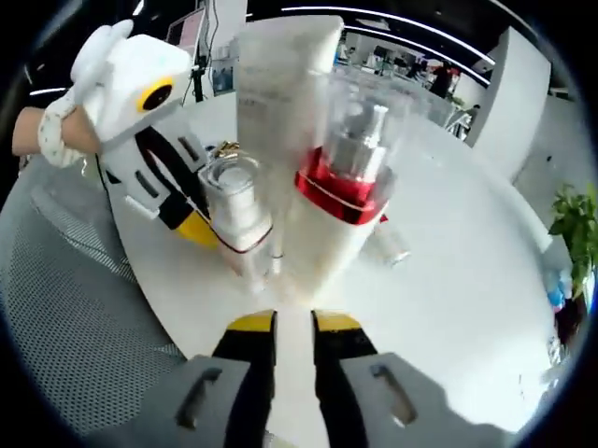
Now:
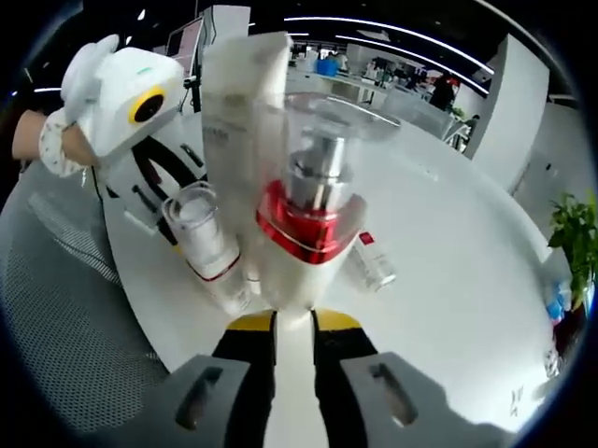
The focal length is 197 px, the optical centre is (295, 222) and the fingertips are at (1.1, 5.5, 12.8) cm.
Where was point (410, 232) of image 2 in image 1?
[419, 214]
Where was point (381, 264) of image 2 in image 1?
[396, 241]
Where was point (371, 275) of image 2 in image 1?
[387, 252]
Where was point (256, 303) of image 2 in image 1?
[274, 284]
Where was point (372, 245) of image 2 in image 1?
[387, 224]
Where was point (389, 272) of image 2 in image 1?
[403, 248]
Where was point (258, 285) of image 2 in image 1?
[280, 262]
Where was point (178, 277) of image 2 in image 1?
[195, 260]
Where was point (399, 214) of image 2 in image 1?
[408, 197]
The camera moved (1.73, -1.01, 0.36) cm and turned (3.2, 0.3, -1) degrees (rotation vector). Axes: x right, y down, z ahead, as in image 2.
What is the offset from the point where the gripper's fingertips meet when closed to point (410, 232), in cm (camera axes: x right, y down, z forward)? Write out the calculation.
Match in image 1: (419, 214)
Lens distortion: too large to triangulate
Depth by eye ≈ 25.1 cm
Right of the camera ≈ 16.8 cm
Down from the camera ≈ 1.5 cm
From the fingertips = (right, down, depth) − fingertips = (16.8, 1.5, 25.1) − (1.1, 5.5, 12.8) = (15.7, -4.0, 12.3) cm
If I closed now, would that point be between the fingertips? no
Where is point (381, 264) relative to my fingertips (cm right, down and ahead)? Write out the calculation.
Match in image 1: (396, 241)
Lens distortion: too large to triangulate
Depth by eye ≈ 17.6 cm
Right of the camera ≈ 8.4 cm
Down from the camera ≈ 4.1 cm
From the fingertips = (right, down, depth) − fingertips = (8.4, 4.1, 17.6) − (1.1, 5.5, 12.8) = (7.3, -1.4, 4.8) cm
If I closed now, would that point be between the fingertips? no
